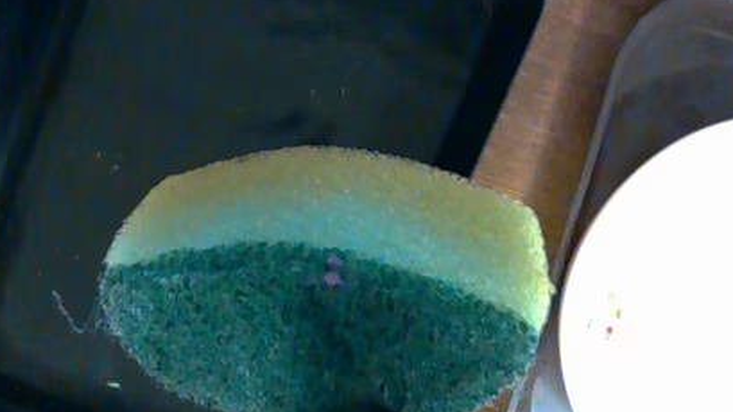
lens-to-green-and-yellow sponge at pixel (336, 316) distance ... 6.9 centimetres
nearest pick (the spot at (585, 187), the spot at (217, 192)) ... the spot at (217, 192)
the spot at (319, 251) or the spot at (38, 386) in front ... the spot at (319, 251)
the spot at (38, 237) observed depth ... 25.1 centimetres
measured depth of the spot at (715, 260) ... 28.4 centimetres
distance between the spot at (38, 237) and the green-and-yellow sponge at pixel (336, 316) ... 23.0 centimetres
